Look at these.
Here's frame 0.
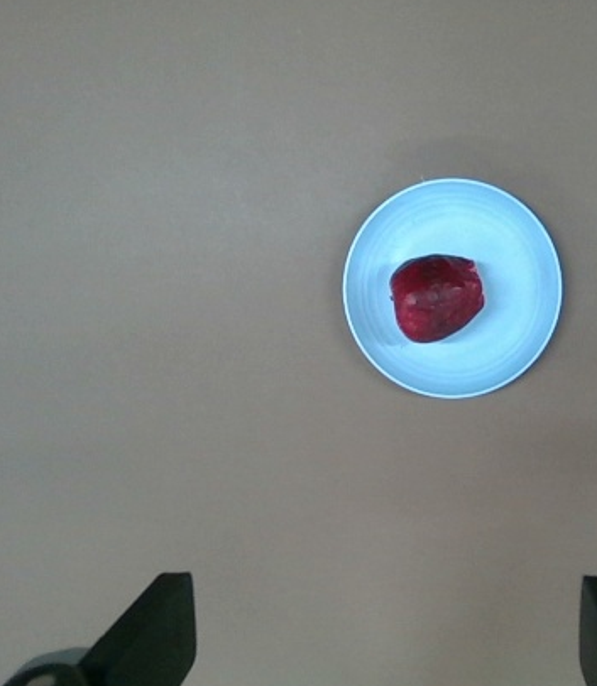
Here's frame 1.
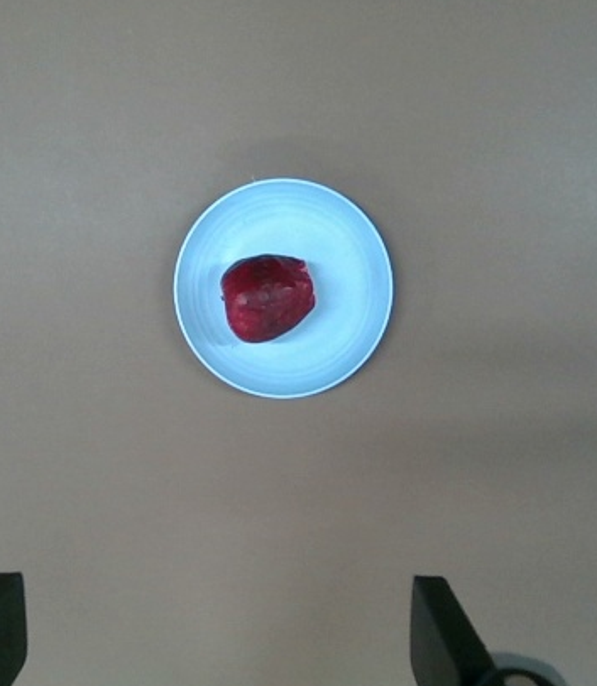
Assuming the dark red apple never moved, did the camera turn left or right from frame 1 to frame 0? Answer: left
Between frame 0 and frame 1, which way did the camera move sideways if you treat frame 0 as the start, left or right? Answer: right
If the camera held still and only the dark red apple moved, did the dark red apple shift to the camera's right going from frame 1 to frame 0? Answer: yes
